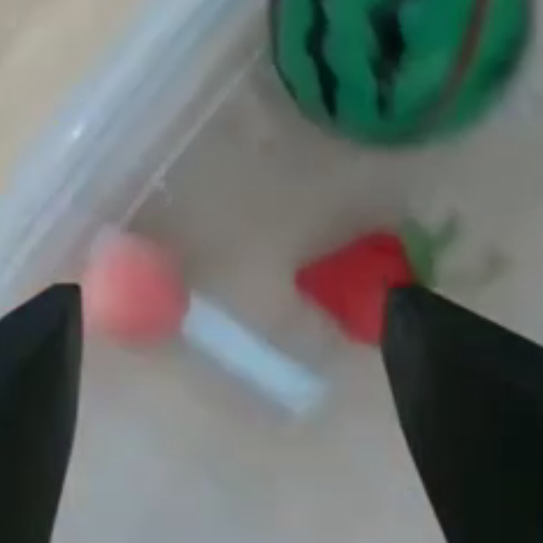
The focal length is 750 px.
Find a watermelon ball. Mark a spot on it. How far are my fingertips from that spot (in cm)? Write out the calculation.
Where the fingertips would meet: at (240, 324), depth ~ 11.0 cm
Watermelon ball: at (400, 1), depth ~ 15.4 cm
Forward = object depth - fingertip depth = 15.4 - 11.0 = 4.4 cm
Right of the fingertips ~ 3.7 cm
Down from the fingertips ~ -5.8 cm
Total distance = sqrt(forward**2 + right**2 + down**2) = sqrt(4.4**2 + 3.7**2 + (-5.8)**2) = 8.2 cm
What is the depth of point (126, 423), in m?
0.226
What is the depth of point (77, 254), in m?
0.221
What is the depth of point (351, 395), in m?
0.225
